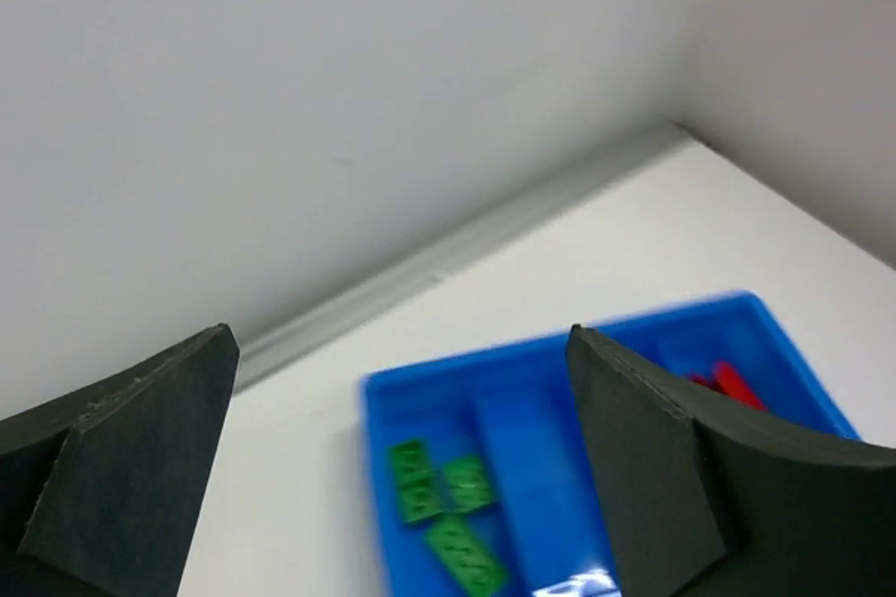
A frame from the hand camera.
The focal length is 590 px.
The way the blue bin at (497, 404) must go, vertically in the frame, to land at the green lego at (465, 556) is down.
As viewed by the camera, the blue bin at (497, 404) sits, relative to the gripper fingers, on the right.
Increasing the gripper's distance from the green lego at (465, 556) requires a lateral move to the left.
